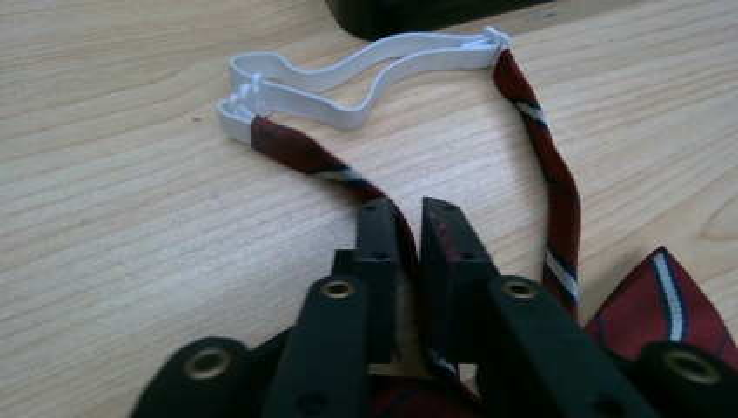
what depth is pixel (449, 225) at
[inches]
~3.3 inches
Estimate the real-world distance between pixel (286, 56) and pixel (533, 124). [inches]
~3.8 inches
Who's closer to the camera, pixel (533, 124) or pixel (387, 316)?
pixel (387, 316)
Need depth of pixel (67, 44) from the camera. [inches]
~5.5 inches
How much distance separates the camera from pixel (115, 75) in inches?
~5.3 inches
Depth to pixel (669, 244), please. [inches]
~4.8 inches
